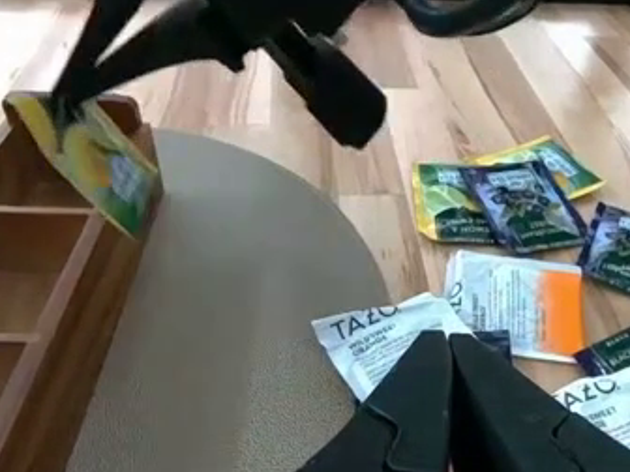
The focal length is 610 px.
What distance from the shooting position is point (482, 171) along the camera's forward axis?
1.299 feet

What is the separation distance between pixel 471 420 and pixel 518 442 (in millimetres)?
16

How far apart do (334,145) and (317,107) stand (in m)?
0.171

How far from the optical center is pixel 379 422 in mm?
70

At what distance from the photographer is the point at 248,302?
1.057 feet

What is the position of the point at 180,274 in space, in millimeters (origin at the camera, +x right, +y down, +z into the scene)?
(-70, 21, 338)

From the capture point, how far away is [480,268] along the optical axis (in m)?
0.333

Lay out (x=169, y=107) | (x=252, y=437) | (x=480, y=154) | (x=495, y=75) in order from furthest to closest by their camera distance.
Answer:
(x=495, y=75) → (x=169, y=107) → (x=480, y=154) → (x=252, y=437)

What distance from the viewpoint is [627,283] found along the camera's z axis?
0.318 metres

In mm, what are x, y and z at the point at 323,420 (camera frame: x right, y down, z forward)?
(4, 81, 266)

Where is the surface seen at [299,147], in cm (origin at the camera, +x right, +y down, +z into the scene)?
(-1.0, -6.2, 43.5)

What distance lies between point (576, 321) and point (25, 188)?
318 mm

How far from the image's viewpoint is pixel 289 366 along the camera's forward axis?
0.289 metres

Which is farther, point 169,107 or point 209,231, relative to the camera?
point 169,107

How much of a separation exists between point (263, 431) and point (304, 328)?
61mm

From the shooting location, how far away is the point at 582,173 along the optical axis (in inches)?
15.76

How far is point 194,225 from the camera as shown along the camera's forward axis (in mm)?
370

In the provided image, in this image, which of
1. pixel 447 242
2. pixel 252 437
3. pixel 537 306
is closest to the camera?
pixel 252 437

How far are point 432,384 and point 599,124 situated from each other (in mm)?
443

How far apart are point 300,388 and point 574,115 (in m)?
0.332

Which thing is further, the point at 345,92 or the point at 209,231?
the point at 209,231

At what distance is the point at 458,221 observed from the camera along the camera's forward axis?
1.183 ft

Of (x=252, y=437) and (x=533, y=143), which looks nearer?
(x=252, y=437)
